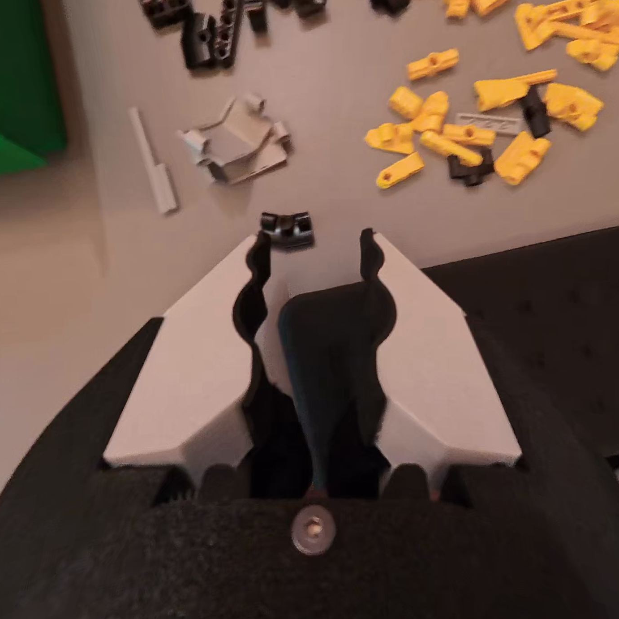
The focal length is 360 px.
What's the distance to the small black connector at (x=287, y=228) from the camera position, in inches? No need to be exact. Approximately 7 inches.
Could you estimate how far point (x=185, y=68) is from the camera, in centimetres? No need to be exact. Approximately 17 centimetres.
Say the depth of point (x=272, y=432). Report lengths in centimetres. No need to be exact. Approximately 18 centimetres.
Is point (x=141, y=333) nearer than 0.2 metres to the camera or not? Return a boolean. True
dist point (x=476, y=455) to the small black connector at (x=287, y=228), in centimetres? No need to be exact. Approximately 13 centimetres.
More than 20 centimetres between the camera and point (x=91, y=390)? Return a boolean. False
